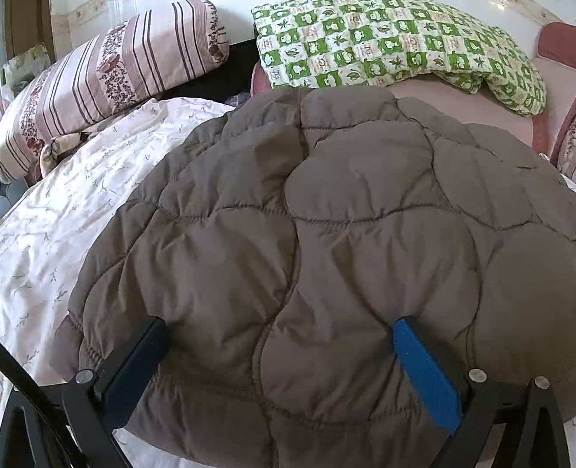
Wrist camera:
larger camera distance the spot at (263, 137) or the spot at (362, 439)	The spot at (263, 137).
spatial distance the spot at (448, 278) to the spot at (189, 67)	63.6 cm.
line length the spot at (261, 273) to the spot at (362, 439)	8.1 cm.
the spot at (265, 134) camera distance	18.2 cm.
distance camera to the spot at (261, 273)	11.4 cm.
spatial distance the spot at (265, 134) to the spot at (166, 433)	18.8 cm.
